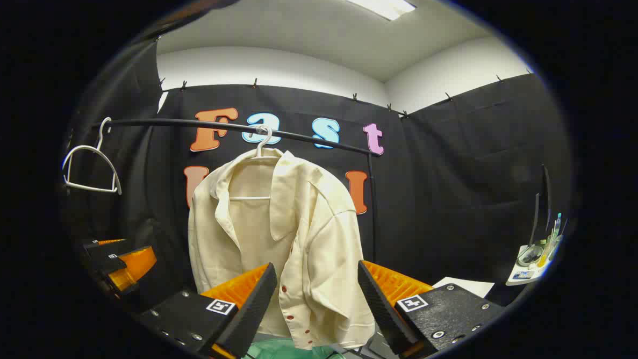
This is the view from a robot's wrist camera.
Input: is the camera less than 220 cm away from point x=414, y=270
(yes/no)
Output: yes
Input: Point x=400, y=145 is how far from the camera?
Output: Roughly 136.8 cm.
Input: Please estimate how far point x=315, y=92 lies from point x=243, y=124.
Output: About 63.3 cm, straight-line.
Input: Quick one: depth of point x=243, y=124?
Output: I'd say 95.8 cm.
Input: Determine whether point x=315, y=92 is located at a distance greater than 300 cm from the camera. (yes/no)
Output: no
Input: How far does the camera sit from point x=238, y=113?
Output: Estimated at 95.8 cm.
